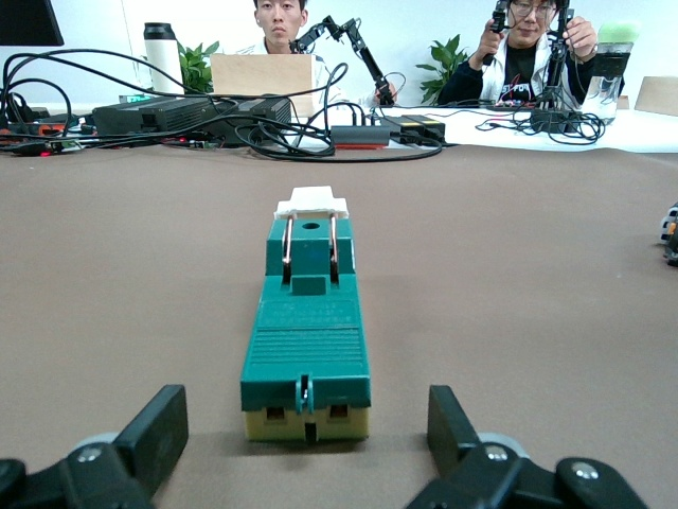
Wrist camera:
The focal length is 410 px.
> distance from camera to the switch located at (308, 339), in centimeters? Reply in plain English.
The z-distance from the camera to the switch located at (308, 339) is 15.2 centimeters.
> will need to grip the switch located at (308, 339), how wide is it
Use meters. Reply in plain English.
Width-wise, the switch located at (308, 339) comes in at 0.042 meters.
